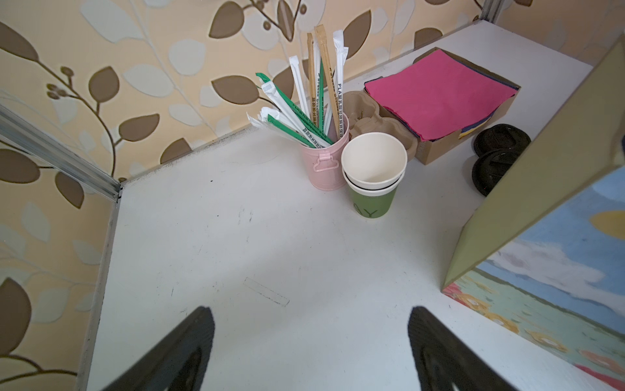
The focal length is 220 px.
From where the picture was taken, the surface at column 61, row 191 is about 50 centimetres away.
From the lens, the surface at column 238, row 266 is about 40 centimetres away.
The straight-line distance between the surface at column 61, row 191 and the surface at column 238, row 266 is 47 centimetres.
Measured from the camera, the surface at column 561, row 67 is 48 centimetres away.
